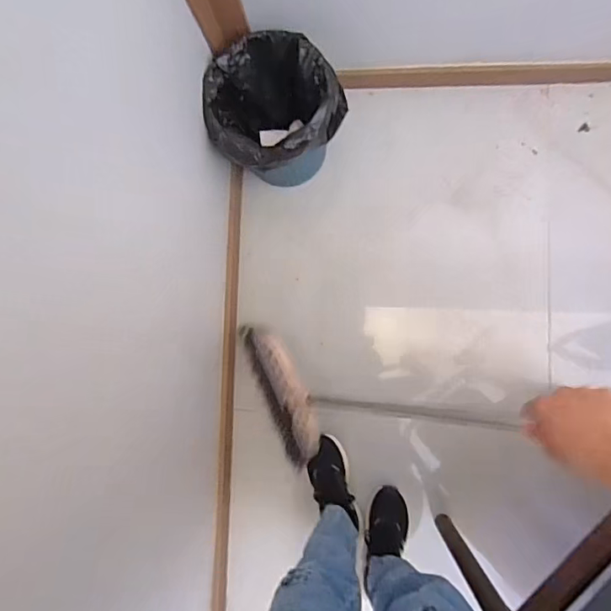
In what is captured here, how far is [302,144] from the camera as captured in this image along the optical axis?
912mm

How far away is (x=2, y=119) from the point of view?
1.580ft

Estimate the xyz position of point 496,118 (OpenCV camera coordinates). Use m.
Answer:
(0.442, -0.434, 1.131)

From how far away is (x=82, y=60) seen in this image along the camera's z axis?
1.982 feet

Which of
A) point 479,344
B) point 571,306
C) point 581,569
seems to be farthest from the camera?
point 571,306

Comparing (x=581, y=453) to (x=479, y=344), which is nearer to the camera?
(x=581, y=453)

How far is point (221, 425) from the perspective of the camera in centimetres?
108.8

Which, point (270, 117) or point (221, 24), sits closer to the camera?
point (221, 24)

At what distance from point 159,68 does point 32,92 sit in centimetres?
29.6

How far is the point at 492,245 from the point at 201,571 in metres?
0.952

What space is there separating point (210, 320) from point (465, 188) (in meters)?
0.665

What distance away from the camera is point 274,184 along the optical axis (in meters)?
1.147

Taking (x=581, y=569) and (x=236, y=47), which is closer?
(x=581, y=569)

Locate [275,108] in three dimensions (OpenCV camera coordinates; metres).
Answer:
(-0.066, -0.435, 1.075)

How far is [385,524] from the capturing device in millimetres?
1032

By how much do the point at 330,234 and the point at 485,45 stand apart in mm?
494

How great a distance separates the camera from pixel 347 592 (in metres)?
0.778

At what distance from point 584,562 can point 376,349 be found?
0.551 m

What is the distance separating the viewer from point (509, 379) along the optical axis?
1.055 meters

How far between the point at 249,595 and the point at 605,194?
128.7cm

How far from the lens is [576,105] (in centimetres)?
109.2

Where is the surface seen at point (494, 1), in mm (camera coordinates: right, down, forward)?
(357, -575, 923)

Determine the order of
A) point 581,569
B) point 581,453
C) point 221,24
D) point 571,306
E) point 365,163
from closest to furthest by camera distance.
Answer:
1. point 581,453
2. point 581,569
3. point 221,24
4. point 365,163
5. point 571,306
